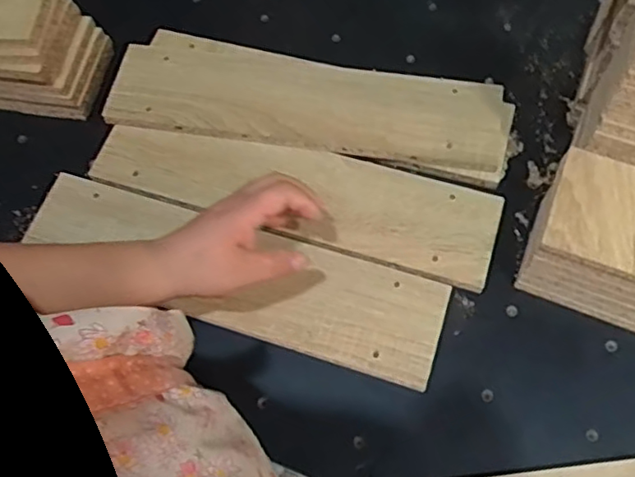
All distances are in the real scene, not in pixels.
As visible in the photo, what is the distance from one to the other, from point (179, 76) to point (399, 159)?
9.57 inches

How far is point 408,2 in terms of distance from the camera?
684 mm

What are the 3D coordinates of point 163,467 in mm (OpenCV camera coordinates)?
(-76, 113, 306)

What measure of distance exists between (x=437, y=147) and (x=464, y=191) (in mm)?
48

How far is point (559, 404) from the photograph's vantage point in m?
0.493

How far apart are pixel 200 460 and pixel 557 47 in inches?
21.68

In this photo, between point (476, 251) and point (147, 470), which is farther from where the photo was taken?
point (476, 251)

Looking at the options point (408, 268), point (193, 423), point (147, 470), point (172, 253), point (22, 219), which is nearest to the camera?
point (147, 470)

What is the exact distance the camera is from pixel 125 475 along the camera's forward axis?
0.289 meters

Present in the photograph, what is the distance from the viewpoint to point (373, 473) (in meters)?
0.479

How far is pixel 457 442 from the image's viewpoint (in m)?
0.480

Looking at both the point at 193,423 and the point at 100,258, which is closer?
the point at 193,423

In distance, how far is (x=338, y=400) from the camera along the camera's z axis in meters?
0.500

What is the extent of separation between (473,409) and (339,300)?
139 mm

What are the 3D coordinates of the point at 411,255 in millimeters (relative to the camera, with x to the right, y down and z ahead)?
(83, 15, 540)

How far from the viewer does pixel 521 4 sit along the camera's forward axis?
0.673 m

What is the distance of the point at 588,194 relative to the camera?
471 mm

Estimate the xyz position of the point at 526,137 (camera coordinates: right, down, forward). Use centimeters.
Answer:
(20.3, -9.8, 60.1)

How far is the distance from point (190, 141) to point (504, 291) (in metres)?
0.326

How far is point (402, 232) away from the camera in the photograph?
551 mm

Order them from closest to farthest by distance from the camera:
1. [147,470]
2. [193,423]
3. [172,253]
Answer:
[147,470]
[193,423]
[172,253]

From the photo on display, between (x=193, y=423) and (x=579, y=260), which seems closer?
(x=193, y=423)

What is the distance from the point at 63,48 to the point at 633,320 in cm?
57.6
